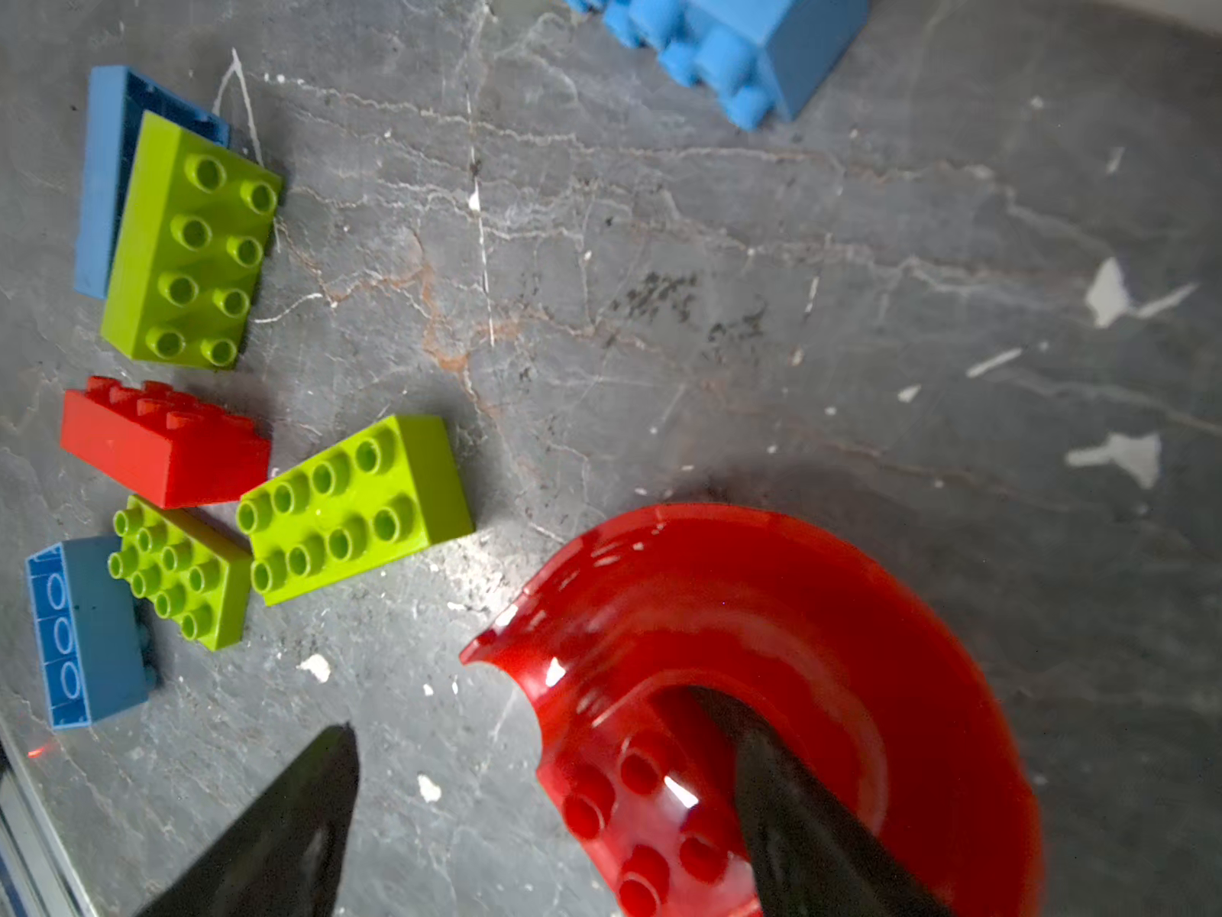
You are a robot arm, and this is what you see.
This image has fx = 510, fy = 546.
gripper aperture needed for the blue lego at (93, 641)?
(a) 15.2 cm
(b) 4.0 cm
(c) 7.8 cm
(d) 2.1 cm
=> b
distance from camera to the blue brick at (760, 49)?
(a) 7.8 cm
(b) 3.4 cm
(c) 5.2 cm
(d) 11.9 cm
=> a
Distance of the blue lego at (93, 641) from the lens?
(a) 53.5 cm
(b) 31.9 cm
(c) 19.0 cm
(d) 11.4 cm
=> c
